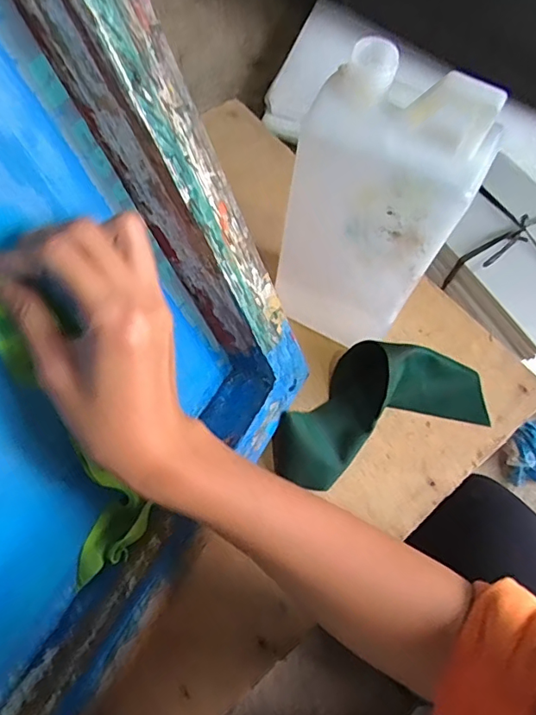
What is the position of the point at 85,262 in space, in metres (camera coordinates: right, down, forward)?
(-0.075, -0.039, 0.208)

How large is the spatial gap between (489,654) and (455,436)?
176mm

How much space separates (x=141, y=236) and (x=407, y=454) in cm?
26.4

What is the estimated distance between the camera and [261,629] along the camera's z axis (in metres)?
0.34

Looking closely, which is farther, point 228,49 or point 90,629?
point 228,49

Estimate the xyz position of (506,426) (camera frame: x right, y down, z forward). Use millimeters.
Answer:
(187, 54, 412)

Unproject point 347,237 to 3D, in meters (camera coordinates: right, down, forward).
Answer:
(0.049, -0.075, 0.323)

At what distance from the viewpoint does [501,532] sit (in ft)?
1.32

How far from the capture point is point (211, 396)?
14.34 inches

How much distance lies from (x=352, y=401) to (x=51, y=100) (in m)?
0.28

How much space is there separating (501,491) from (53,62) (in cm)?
40.5

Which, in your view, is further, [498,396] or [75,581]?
[498,396]

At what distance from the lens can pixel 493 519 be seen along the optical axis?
1.327ft

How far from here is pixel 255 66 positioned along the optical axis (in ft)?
3.59

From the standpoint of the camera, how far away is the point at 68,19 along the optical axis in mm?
194

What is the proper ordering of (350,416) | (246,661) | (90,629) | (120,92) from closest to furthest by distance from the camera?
1. (120,92)
2. (90,629)
3. (246,661)
4. (350,416)

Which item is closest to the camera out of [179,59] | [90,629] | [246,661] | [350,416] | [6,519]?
[6,519]

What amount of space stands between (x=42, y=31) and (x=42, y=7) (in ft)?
0.04

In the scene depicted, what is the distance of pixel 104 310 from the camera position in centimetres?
20.1

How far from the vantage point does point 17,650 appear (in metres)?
0.28

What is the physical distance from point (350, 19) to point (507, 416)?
1.06 meters

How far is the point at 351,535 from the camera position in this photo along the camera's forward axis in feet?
0.92

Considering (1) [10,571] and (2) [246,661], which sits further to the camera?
(2) [246,661]
